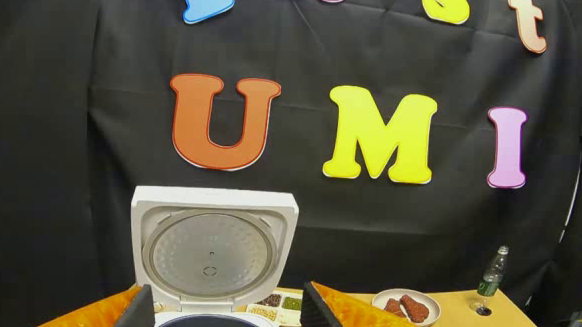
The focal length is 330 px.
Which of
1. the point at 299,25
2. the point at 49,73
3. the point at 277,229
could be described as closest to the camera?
the point at 277,229

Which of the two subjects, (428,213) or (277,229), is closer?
(277,229)

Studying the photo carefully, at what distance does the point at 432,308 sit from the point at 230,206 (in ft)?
2.097

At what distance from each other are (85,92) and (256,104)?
488 millimetres

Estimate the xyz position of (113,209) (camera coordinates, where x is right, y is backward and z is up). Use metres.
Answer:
(-0.521, -0.835, -0.163)

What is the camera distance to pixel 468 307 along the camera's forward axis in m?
0.701

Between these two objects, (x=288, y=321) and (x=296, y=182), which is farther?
(x=296, y=182)

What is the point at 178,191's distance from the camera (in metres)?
0.382

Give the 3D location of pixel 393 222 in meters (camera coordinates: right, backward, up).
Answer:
(0.305, -0.893, -0.196)

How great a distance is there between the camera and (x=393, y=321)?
4.23 inches

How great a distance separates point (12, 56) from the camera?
479mm

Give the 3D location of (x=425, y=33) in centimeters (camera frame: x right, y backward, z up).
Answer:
(42.3, -83.4, 43.2)

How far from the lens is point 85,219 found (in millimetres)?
772

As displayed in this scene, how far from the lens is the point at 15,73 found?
0.499 meters

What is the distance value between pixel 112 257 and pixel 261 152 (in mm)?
604

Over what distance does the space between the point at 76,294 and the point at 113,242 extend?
9.16 inches

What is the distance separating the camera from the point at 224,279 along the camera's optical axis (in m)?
0.454

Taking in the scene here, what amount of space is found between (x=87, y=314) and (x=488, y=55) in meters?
1.138

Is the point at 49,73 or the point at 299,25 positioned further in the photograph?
the point at 299,25

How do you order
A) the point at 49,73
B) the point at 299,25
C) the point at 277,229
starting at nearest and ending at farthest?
the point at 277,229 < the point at 49,73 < the point at 299,25

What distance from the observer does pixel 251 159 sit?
867 mm

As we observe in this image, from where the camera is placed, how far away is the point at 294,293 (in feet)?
2.491

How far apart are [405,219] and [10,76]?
1.128m
